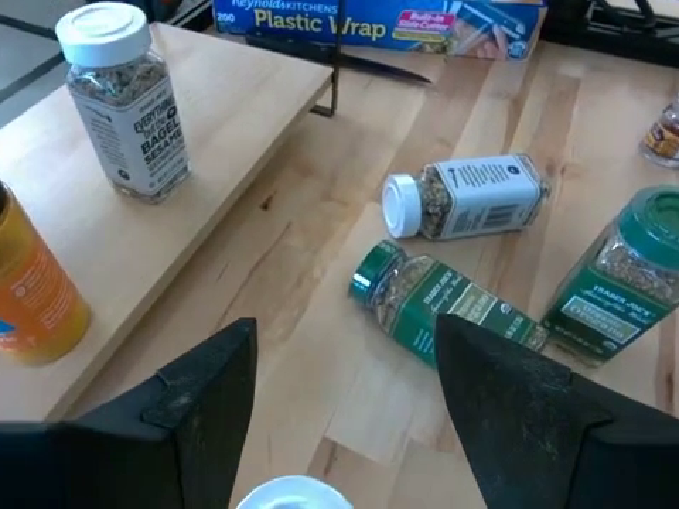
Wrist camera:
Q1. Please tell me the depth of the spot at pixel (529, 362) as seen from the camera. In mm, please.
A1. Somewhere near 81 mm.

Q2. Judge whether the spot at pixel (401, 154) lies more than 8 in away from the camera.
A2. yes

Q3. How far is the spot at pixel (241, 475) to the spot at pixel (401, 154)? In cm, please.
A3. ~28.4 cm

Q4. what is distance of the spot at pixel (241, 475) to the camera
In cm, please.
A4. 23.7 cm from the camera.

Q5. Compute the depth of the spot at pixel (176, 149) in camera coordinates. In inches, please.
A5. About 11.1 in from the camera.

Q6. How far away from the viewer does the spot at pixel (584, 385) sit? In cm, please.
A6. The camera is 7.3 cm from the spot at pixel (584, 385).

